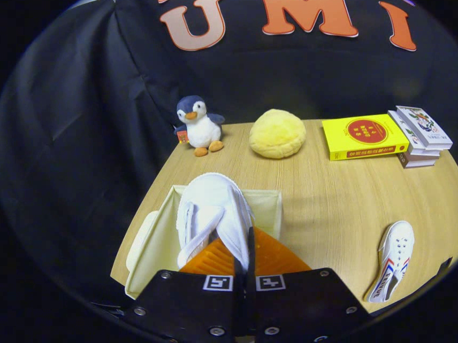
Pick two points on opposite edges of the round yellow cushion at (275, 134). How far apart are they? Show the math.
Physical size ≈ 15.8 cm
Endpoints: (253, 123), (301, 147)
Size in pixels = sqrt((301 - 253)^2 + (147 - 123)^2) = 54 px
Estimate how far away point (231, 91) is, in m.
0.760
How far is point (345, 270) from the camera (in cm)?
23.6
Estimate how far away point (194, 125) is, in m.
0.561
